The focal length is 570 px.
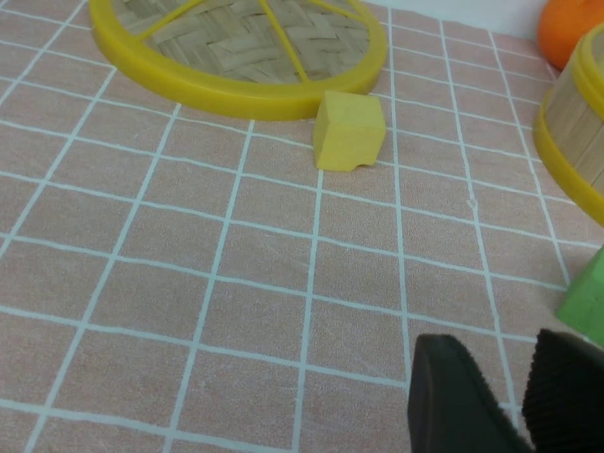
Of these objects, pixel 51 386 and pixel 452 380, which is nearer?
pixel 452 380

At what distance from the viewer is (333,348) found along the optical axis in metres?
0.257

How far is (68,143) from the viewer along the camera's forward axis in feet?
1.022

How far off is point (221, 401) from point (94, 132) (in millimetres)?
180

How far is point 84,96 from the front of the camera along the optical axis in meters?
0.343

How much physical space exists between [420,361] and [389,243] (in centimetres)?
20.8

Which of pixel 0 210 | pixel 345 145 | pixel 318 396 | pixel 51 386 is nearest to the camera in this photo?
pixel 51 386

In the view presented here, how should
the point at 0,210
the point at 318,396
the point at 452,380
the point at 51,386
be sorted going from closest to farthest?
the point at 452,380, the point at 51,386, the point at 318,396, the point at 0,210

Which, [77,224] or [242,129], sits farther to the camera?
[242,129]

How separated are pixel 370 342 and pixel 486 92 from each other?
0.273 meters

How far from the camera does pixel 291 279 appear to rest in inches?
11.01

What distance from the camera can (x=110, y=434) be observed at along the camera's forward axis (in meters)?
0.207

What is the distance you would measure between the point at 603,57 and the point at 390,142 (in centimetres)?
17.0

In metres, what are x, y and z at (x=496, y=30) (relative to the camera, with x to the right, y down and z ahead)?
(0.180, -0.182, 0.541)

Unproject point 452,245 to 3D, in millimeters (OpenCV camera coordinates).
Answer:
(84, 11, 325)

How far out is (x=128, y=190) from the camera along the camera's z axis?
29.7cm

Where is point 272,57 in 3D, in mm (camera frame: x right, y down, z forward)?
(-20, -113, 380)

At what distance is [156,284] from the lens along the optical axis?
0.259m

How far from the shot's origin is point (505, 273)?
0.319 meters

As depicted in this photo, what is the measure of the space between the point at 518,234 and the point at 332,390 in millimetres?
168

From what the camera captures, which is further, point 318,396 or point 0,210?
point 0,210

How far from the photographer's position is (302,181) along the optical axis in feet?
1.101

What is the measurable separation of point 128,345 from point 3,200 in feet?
0.339
